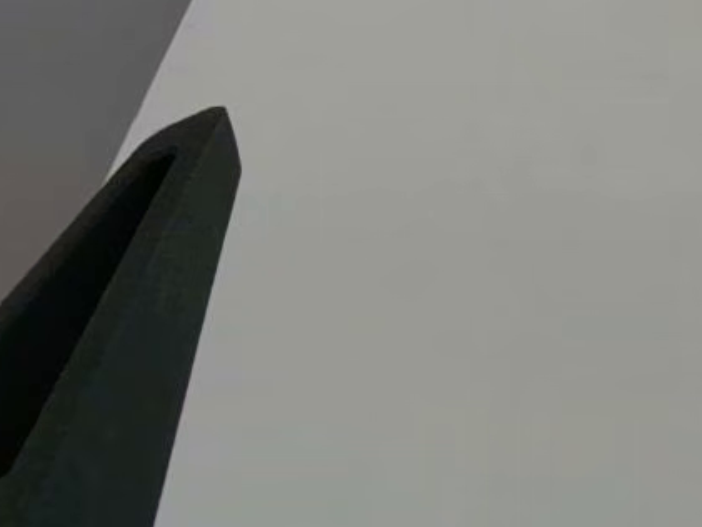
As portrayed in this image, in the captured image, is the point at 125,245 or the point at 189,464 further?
the point at 189,464

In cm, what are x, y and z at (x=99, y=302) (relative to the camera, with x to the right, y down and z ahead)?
(-2.1, 0.3, 9.9)

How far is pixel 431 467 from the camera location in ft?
1.27

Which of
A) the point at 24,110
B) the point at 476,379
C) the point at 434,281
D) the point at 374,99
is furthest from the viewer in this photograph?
the point at 24,110

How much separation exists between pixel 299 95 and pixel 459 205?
129 mm

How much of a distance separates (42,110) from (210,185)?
843 millimetres

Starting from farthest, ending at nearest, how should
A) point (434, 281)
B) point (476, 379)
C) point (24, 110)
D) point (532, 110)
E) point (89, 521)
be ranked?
1. point (24, 110)
2. point (532, 110)
3. point (434, 281)
4. point (476, 379)
5. point (89, 521)

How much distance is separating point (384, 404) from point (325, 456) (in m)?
0.03

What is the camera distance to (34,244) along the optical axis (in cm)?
104.1

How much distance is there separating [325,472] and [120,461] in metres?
0.31

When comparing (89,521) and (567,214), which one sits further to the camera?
(567,214)

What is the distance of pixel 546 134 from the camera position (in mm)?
499

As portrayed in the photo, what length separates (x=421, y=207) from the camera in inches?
19.07

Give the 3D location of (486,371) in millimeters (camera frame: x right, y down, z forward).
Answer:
(52, 41, 410)

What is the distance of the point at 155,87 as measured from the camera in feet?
1.97

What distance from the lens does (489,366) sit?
0.41 metres

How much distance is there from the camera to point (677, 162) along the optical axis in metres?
0.46

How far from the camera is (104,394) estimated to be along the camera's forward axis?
9.1 cm

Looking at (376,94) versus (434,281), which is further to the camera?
(376,94)

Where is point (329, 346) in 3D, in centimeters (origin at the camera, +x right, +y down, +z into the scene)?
(-0.6, 3.2, 43.8)

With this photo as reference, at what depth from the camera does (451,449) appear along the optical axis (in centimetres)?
38.8

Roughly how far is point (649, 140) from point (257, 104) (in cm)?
20.5
